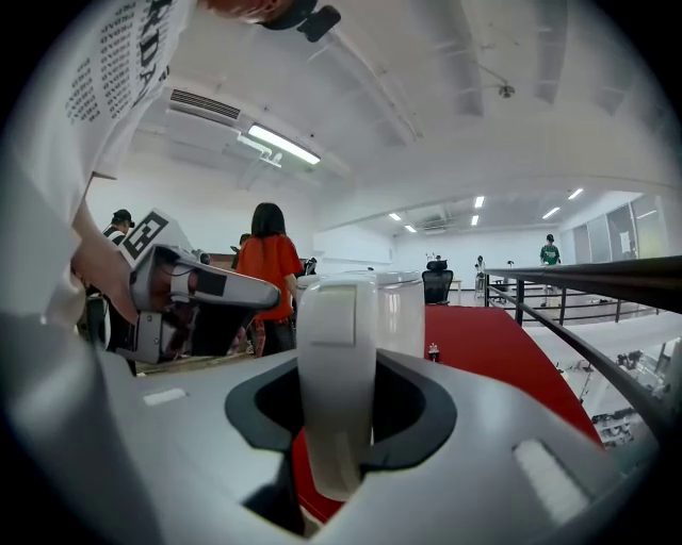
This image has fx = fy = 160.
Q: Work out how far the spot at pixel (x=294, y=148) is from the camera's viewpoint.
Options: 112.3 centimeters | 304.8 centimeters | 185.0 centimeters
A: 185.0 centimeters
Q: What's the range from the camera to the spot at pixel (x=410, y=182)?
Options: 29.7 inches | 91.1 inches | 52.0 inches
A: 91.1 inches
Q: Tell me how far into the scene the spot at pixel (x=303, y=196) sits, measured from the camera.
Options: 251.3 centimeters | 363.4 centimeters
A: 363.4 centimeters
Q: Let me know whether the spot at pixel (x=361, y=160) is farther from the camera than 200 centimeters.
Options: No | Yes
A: Yes
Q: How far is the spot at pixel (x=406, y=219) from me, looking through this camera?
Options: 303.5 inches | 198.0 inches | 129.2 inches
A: 198.0 inches
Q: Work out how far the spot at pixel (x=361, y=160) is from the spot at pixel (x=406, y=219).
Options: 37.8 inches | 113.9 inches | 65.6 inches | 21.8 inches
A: 113.9 inches
